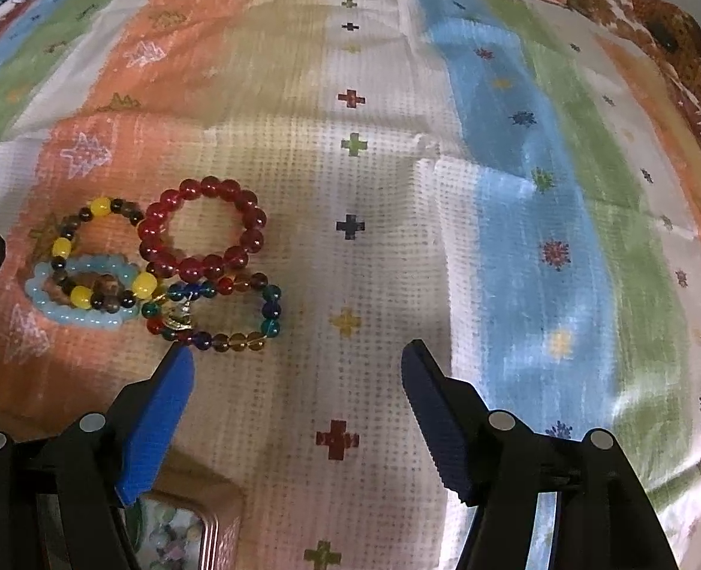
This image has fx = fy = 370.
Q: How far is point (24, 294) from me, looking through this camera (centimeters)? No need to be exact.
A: 16 cm
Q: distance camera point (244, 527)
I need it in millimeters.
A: 143 mm
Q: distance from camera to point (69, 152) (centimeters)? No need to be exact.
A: 20 cm
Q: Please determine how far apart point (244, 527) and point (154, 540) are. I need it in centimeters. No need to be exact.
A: 5 cm
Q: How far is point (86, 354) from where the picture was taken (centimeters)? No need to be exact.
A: 16 cm
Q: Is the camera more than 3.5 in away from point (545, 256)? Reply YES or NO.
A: YES
